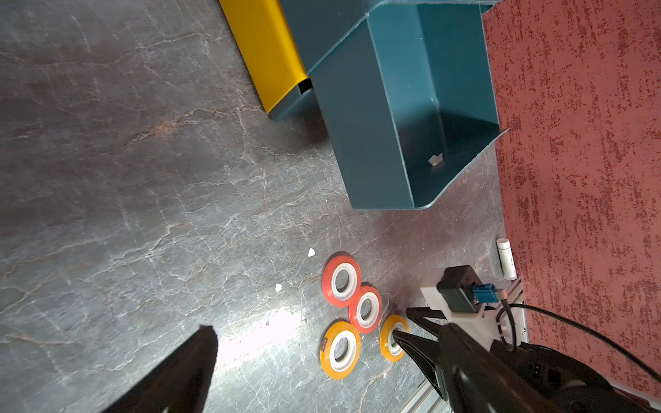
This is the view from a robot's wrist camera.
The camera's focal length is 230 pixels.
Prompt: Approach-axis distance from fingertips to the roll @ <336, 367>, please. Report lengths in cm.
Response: Roughly 9.2 cm.

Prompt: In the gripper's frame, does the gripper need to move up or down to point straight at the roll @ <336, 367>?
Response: Down.

